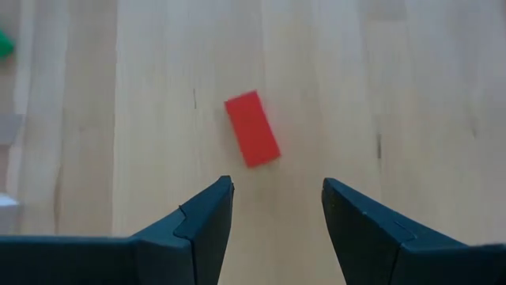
In the pointing direction, the distance still to close between the jaws and the red brick is twelve centimetres.
